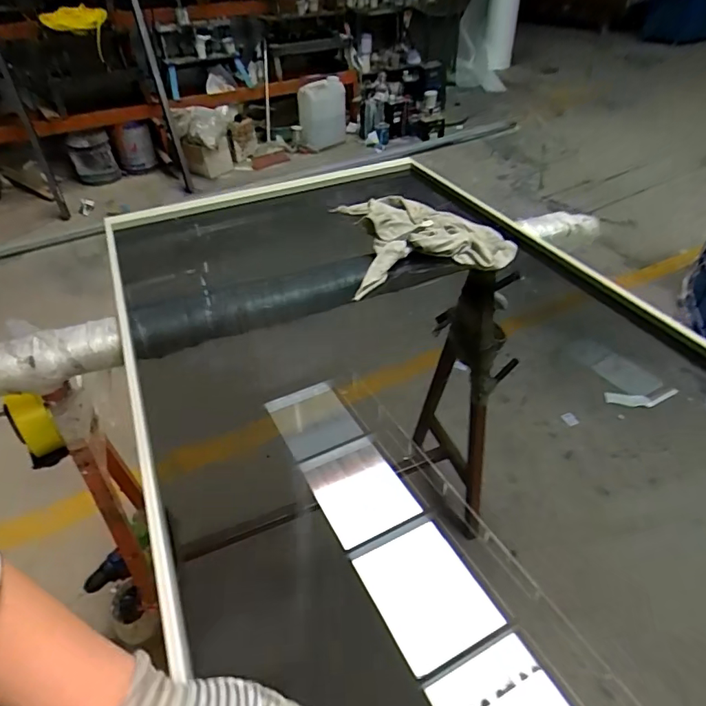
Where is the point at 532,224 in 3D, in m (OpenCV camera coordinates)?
(0.375, -0.268, 1.020)

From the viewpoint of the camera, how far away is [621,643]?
4.137ft

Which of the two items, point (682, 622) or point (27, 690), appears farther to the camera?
point (682, 622)

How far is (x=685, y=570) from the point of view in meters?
1.349

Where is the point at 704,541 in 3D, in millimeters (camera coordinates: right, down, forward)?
(1005, 538, 1397)

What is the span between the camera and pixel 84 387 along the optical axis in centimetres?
88.4

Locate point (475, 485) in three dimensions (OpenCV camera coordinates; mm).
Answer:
(329, 357, 1318)

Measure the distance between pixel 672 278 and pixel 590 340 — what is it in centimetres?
73.0

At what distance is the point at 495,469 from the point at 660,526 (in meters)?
0.490

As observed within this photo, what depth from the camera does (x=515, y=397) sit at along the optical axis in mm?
1838

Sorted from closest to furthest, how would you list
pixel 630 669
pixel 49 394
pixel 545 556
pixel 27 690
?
pixel 27 690
pixel 49 394
pixel 630 669
pixel 545 556

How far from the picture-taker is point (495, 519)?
156.7cm

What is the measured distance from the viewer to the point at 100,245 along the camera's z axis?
2.513m

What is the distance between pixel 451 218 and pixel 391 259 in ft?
0.695

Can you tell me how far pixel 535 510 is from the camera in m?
1.569

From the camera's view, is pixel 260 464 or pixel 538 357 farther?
pixel 538 357

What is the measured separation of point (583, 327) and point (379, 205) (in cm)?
138.3

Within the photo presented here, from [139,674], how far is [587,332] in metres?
2.054

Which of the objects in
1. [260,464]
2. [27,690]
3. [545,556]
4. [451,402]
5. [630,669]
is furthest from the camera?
[451,402]

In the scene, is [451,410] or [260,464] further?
[451,410]

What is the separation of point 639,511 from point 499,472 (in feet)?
1.371

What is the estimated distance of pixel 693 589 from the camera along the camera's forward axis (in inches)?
51.68

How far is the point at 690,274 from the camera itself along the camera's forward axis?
2204mm
